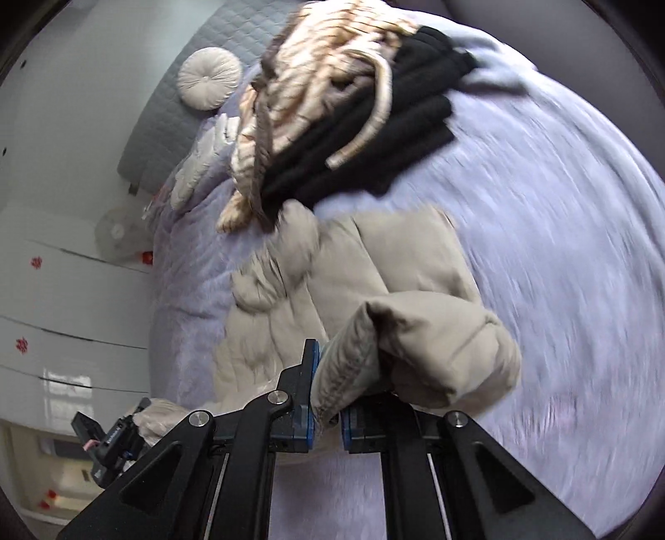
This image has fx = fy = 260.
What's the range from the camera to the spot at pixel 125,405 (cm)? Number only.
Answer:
121.4
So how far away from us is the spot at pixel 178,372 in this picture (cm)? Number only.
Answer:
65.6
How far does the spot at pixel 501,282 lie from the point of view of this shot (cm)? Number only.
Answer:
23.8
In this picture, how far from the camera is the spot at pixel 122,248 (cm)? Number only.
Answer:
152.6
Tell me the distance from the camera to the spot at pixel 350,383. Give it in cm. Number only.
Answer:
7.6
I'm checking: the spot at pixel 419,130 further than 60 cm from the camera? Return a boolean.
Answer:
False
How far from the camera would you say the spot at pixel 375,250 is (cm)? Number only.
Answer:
29.4
